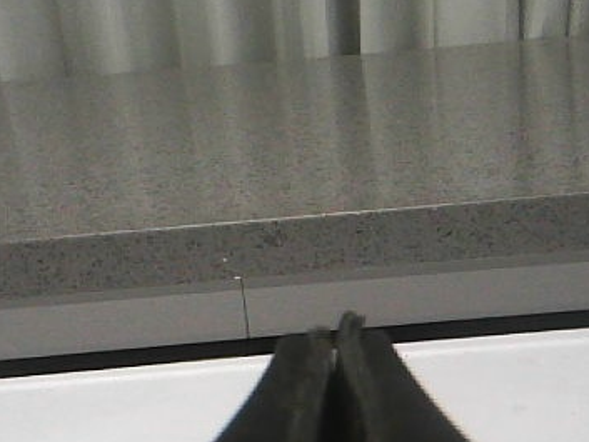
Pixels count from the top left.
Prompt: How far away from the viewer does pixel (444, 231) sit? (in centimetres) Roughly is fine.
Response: Around 52 cm.

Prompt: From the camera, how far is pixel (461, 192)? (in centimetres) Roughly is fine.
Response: Somewhere near 53 cm.

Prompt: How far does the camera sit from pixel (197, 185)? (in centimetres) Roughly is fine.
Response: I'd estimate 61 cm.

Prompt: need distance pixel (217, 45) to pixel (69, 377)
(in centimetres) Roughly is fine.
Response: Around 67 cm, point to point.

